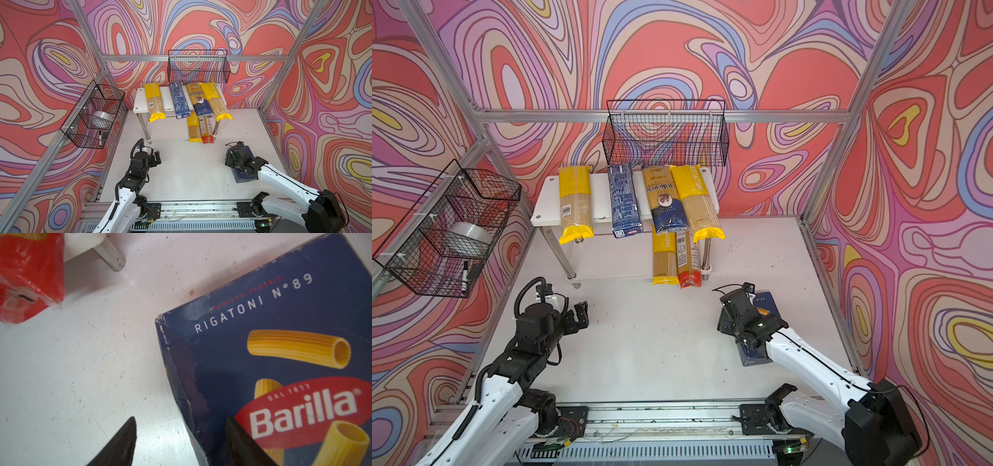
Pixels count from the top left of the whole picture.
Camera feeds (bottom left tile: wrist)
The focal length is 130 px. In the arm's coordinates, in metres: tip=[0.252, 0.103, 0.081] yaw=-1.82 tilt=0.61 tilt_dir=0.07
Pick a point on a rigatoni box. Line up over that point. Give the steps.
Rigatoni box: pixel (282, 317)
Going straight down, the gripper lands at: (178, 419)
Error right in the image ~ 0.075 m
Error up in the image ~ 0.070 m
Image right, in the arm's axes = (cos(yaw), sin(yaw)) = (cos(-1.82), sin(-1.82)) = (-0.247, -0.969)
Image up, in the arm's axes = (-sin(yaw), cos(yaw)) = (0.969, -0.247)
Move = error right * image right + error up * image up = 0.075 * (-0.247, -0.969) + 0.070 * (0.969, -0.247) = (0.049, -0.090) m
Target = tip + move = (0.252, 0.103) + (0.049, -0.090) = (0.301, 0.013) m
Length of the move = sqrt(0.049**2 + (-0.090)**2) = 0.102 m
Already lined up (within 0.02 m)? 0.102 >= 0.02, so no
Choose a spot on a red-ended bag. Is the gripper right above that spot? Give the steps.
Red-ended bag: pixel (30, 273)
Going straight down, the gripper lands at: (178, 419)
Error right in the image ~ -0.120 m
Error up in the image ~ 0.111 m
Image right, in the arm's axes = (cos(yaw), sin(yaw)) = (cos(-1.82), sin(-1.82)) = (-0.247, -0.969)
Image up, in the arm's axes = (-sin(yaw), cos(yaw)) = (0.969, -0.247)
Move = error right * image right + error up * image up = -0.120 * (-0.247, -0.969) + 0.111 * (0.969, -0.247) = (0.137, 0.089) m
Target = tip + move = (0.252, 0.103) + (0.137, 0.089) = (0.389, 0.192) m
Length of the move = sqrt(0.137**2 + 0.089**2) = 0.163 m
Lined up (within 0.02 m)? 0.163 >= 0.02, so no
